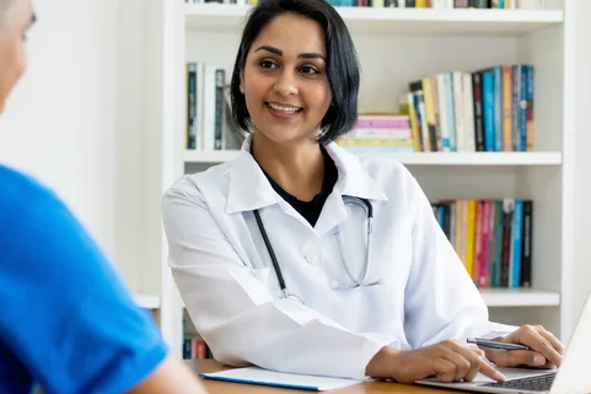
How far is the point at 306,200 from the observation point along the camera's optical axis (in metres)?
2.15

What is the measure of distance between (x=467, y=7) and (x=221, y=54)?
79 cm

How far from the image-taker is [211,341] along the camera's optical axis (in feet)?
6.00

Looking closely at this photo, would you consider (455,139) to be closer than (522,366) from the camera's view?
No

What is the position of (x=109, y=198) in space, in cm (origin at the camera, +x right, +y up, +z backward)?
(-57, 0, -319)

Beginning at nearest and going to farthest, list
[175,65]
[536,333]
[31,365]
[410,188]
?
[31,365] < [536,333] < [410,188] < [175,65]

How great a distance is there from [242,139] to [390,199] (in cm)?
114

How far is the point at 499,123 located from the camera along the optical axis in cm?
333

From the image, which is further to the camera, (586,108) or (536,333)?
(586,108)

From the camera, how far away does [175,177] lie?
3.07 m

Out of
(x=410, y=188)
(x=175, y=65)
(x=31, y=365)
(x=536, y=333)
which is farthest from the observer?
(x=175, y=65)

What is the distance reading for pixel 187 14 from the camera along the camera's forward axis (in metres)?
3.06

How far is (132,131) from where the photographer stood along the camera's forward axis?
321 centimetres

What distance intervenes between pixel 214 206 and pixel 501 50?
1.80m

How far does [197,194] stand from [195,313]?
0.26 meters

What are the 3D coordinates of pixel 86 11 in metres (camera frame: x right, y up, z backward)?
(-0.64, 0.57, -3.15)

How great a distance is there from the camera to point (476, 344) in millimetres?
1782

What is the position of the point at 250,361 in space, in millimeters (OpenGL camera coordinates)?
(-77, -280, -1759)

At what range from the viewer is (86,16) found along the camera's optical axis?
3.15 metres

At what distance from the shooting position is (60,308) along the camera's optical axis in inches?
30.0

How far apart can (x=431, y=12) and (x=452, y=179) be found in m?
0.60

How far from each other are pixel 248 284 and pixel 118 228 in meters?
1.47

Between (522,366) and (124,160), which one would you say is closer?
(522,366)
